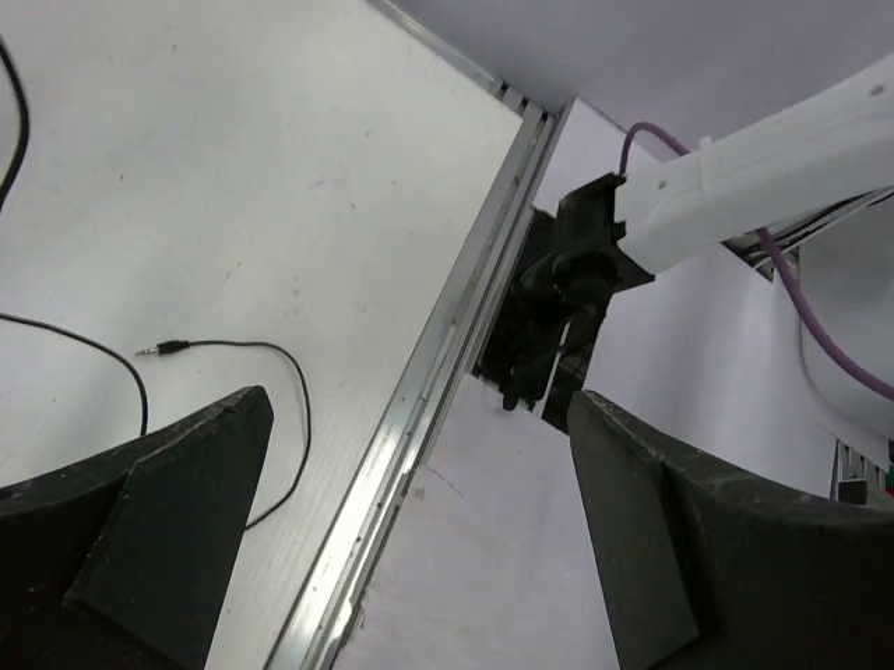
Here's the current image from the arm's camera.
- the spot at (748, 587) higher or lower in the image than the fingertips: Lower.
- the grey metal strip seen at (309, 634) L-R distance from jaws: Left by 8 centimeters.
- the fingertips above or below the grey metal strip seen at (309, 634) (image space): Above.
